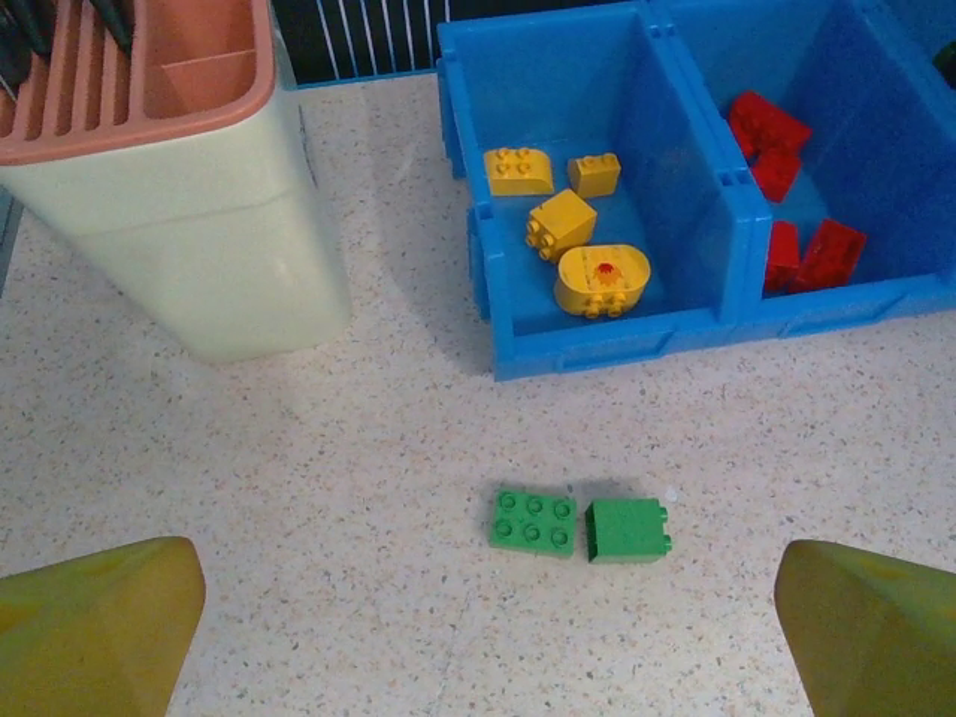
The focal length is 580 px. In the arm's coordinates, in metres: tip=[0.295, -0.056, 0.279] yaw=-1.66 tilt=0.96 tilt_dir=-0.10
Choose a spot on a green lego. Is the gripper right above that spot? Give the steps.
Green lego: pixel (532, 523)
Spot straight below the gripper: (479, 640)
Gap right in the image ≈ 0.031 m
Gap up in the image ≈ 0.062 m
Image right, in the arm's axes = (cos(yaw), sin(yaw)) = (cos(-1.66), sin(-1.66)) = (-0.089, -0.996)
Image up, in the arm's axes = (-sin(yaw), cos(yaw)) = (0.996, -0.089)
Move = gap right × image right + gap up × image up = 0.031 × (-0.089, -0.996) + 0.062 × (0.996, -0.089) = (0.059, -0.036) m
Target = tip + move = (0.295, -0.056) + (0.059, -0.036) = (0.354, -0.092) m
Length of the move = √(0.059² + (-0.036)²) = 0.069 m
Lined up (within 0.02 m)? 0.069 ≥ 0.02, so no
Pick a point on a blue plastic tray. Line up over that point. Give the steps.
Blue plastic tray: pixel (638, 81)
Spot straight below the gripper: (479, 640)
Gap right in the image ≈ 0.112 m
Gap up in the image ≈ 0.362 m
Image right, in the arm's axes = (cos(yaw), sin(yaw)) = (cos(-1.66), sin(-1.66)) = (-0.089, -0.996)
Image up, in the arm's axes = (-sin(yaw), cos(yaw)) = (0.996, -0.089)
Move = gap right × image right + gap up × image up = 0.112 × (-0.089, -0.996) + 0.362 × (0.996, -0.089) = (0.351, -0.144) m
Target = tip + move = (0.295, -0.056) + (0.351, -0.144) = (0.646, -0.200) m
Length of the move = √(0.351² + (-0.144)²) = 0.379 m
Already lined up (within 0.02 m)? 0.379 ≥ 0.02, so no
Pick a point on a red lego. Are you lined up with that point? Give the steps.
Red lego: pixel (834, 250)
Spot straight below the gripper: (479, 640)
Gap right in the image ≈ 0.254 m
Gap up in the image ≈ 0.254 m
Image right, in the arm's axes = (cos(yaw), sin(yaw)) = (cos(-1.66), sin(-1.66)) = (-0.089, -0.996)
Image up, in the arm's axes = (-sin(yaw), cos(yaw)) = (0.996, -0.089)
Move = gap right × image right + gap up × image up = 0.254 × (-0.089, -0.996) + 0.254 × (0.996, -0.089) = (0.230, -0.276) m
Target = tip + move = (0.295, -0.056) + (0.230, -0.276) = (0.525, -0.332) m
Length of the move = √(0.230² + (-0.276)²) = 0.359 m
Lined up (within 0.02 m)? 0.359 ≥ 0.02, so no
